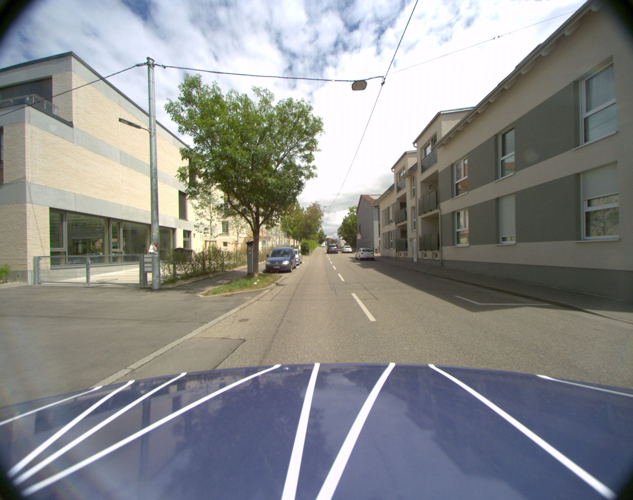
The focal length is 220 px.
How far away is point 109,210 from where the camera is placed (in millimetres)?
13519

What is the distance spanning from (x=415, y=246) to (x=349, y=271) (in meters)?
7.57

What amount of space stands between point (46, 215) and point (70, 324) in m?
9.33

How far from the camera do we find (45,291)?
894 centimetres

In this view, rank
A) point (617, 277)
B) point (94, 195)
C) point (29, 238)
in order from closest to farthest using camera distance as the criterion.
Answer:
point (617, 277)
point (29, 238)
point (94, 195)

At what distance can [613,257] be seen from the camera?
239 inches

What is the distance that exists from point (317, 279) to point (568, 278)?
963 centimetres

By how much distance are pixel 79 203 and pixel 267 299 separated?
1250 centimetres

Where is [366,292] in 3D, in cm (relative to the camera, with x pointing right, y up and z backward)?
(183, -151, -836)

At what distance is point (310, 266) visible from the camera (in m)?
20.8

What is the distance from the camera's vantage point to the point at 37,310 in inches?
249

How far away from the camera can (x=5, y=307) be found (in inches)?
262

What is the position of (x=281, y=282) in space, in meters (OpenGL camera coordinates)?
(-1.76, -1.46, -10.68)

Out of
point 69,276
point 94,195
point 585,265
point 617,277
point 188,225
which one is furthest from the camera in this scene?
point 188,225

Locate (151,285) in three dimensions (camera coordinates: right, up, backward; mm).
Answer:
(-7445, -1457, -9933)

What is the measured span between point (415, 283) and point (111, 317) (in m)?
11.1

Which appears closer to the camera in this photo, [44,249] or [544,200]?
[544,200]

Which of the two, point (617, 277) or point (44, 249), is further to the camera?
point (44, 249)

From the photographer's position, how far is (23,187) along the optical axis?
9701 millimetres

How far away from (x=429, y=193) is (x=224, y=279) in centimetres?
1621

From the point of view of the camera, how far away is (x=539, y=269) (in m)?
8.22

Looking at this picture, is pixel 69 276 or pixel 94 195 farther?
pixel 94 195

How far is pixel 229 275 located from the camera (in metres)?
13.5
